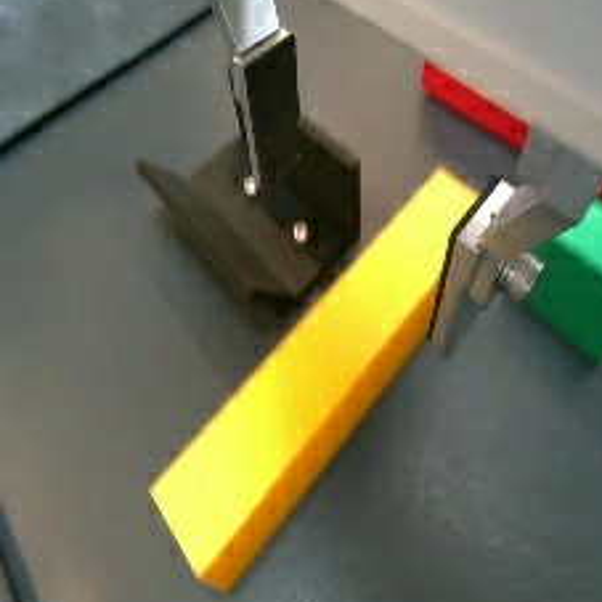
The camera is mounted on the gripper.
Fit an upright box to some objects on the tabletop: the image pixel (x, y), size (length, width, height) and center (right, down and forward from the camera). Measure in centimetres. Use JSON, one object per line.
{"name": "yellow rectangular block", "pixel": [221, 499], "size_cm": [19.7, 4.0, 3.7], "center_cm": [2.4, 2.6, 21.3]}

